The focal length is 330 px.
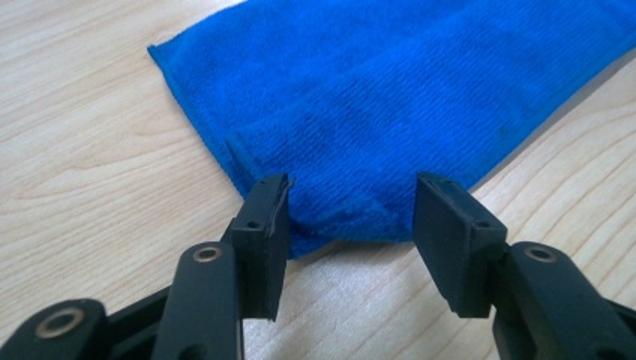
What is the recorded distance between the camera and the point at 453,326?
0.10 m

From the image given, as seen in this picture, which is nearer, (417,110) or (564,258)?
(564,258)

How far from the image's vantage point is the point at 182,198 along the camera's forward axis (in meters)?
0.14

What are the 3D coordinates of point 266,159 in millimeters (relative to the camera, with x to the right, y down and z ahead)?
(-18, -7, 114)

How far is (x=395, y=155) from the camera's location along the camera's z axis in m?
0.11

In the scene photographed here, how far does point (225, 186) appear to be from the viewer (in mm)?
137

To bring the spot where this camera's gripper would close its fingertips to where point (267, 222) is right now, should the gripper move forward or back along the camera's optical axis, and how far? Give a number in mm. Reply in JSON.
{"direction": "back", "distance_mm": 40}

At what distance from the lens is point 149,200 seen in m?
0.14

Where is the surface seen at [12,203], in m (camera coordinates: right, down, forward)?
(-0.130, 0.010, 0.137)

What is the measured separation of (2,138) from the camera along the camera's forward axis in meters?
0.16

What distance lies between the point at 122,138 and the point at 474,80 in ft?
0.54

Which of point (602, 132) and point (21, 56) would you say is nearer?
point (602, 132)

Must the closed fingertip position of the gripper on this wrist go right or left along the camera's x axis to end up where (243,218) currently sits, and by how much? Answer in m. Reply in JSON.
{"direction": "left", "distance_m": 0.027}

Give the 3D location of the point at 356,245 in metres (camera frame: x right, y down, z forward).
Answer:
(0.014, 0.024, 0.121)

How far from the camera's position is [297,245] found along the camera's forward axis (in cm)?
10.6

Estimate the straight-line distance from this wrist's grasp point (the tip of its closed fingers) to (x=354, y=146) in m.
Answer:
0.02

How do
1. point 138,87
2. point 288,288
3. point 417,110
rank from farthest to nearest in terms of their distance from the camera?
point 138,87, point 417,110, point 288,288

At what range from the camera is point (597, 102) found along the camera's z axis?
0.15m

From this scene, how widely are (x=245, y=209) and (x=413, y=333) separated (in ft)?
0.23

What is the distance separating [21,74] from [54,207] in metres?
0.10

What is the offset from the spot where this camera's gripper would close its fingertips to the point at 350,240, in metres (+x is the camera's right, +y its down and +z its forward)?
(0.002, 0.015, 0.008)

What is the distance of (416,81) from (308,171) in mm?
69

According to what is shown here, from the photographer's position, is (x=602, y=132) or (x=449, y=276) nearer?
(x=449, y=276)

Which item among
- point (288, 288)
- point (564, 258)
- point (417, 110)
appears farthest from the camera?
point (417, 110)

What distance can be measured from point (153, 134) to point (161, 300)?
108 mm

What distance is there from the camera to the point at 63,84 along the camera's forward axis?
0.17 meters

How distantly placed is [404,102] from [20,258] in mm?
164
